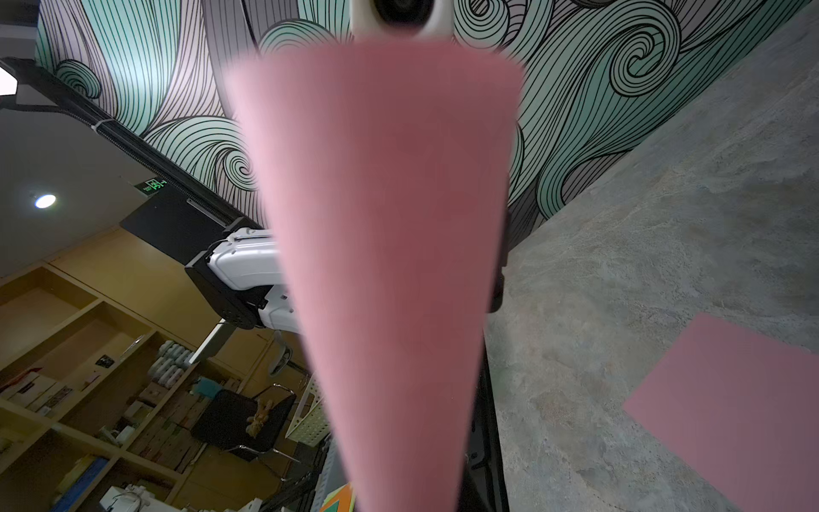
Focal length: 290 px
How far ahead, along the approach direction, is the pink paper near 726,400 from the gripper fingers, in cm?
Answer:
10 cm ahead.
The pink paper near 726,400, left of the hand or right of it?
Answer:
From what I can see, right.
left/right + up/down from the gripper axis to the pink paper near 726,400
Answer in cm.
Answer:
Move 25 cm right and 12 cm down.
